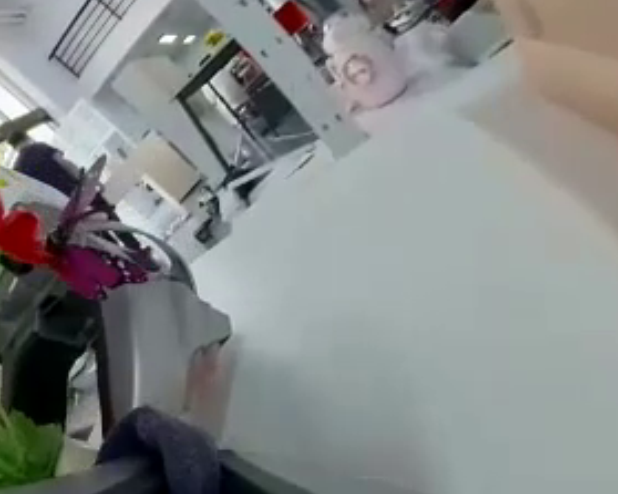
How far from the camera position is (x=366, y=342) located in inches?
6.11

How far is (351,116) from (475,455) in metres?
0.420

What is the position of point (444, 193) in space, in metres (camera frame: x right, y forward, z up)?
(0.077, 0.195, 0.030)

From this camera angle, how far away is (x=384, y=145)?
0.286m

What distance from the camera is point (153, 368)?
11.1 cm

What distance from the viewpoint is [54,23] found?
14.841 ft

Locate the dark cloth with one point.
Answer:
(189, 468)

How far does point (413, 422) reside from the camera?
0.376 feet

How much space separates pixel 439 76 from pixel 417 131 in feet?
1.207

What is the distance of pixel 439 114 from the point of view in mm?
261

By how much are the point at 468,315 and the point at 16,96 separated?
7.251 m

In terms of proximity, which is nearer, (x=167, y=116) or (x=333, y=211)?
(x=333, y=211)

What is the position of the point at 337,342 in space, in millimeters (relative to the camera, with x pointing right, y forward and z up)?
(15, 166, -47)

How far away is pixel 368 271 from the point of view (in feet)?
0.623

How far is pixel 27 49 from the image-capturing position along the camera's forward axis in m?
4.556

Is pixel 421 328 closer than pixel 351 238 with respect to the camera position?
Yes

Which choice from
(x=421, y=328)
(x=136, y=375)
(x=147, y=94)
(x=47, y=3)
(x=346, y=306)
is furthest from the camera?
(x=47, y=3)

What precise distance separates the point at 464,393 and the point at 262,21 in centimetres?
42.0
